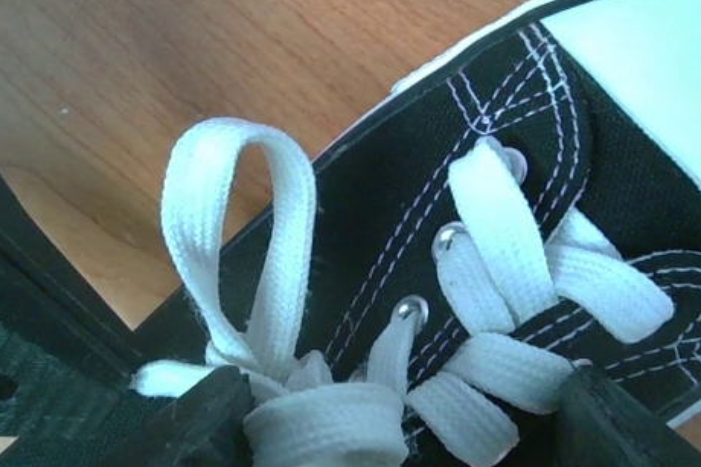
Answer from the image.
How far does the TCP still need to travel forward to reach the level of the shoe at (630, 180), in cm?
2.5

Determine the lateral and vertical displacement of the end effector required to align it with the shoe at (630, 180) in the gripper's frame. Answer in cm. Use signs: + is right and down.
3.9, -2.7

